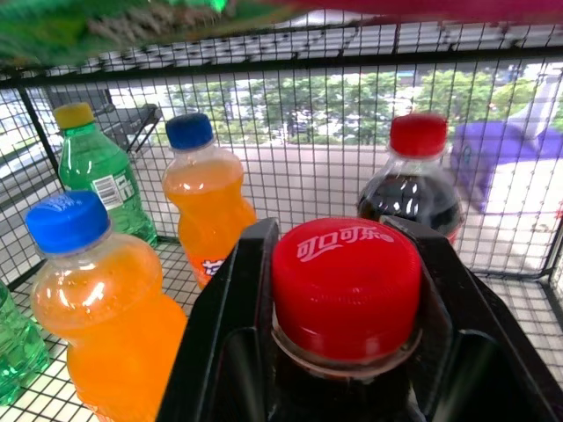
Input: I'd like the distance from the camera to the red cap.
Output: around 6.5 cm
Input: Not the length, the width: how wide is the red cap?
Output: around 2.9 cm
